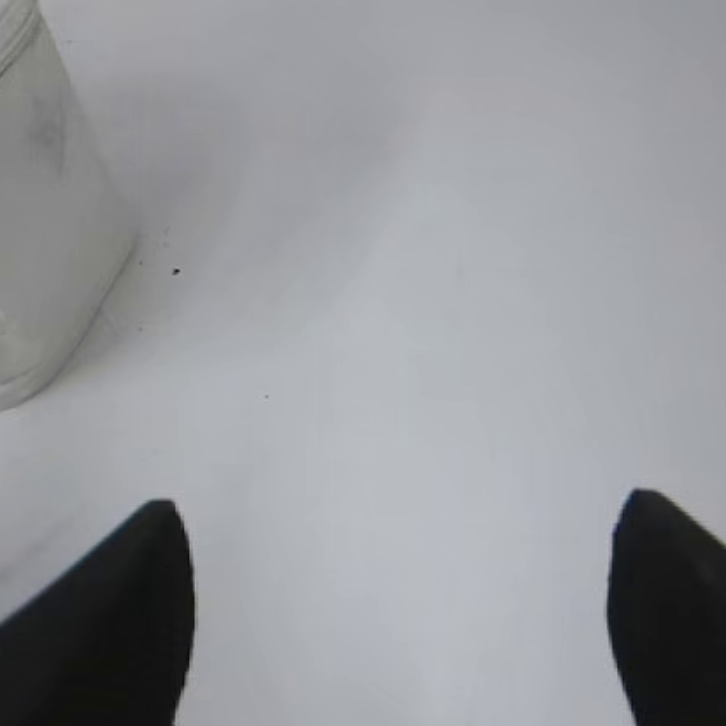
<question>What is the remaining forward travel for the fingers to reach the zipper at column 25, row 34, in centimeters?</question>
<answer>24.9 cm or so.</answer>
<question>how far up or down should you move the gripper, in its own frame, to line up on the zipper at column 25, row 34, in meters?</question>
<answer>It's 0.059 m up.</answer>
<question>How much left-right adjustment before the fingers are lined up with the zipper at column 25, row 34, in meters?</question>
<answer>Should be 0.135 m left.</answer>
